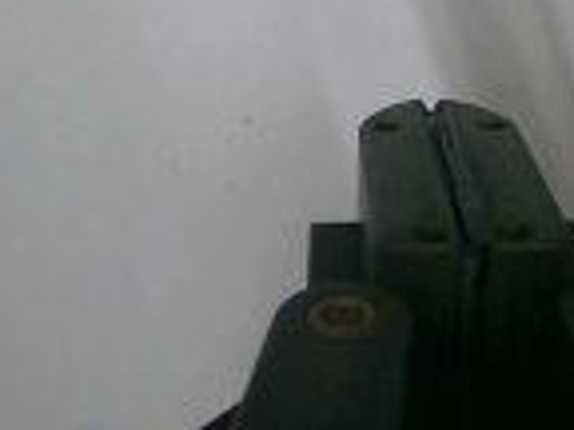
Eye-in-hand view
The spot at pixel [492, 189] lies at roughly 8 centimetres from the camera.
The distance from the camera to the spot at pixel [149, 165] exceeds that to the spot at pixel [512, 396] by 7 centimetres.
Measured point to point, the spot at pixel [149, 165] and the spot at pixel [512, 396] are 9 centimetres apart.
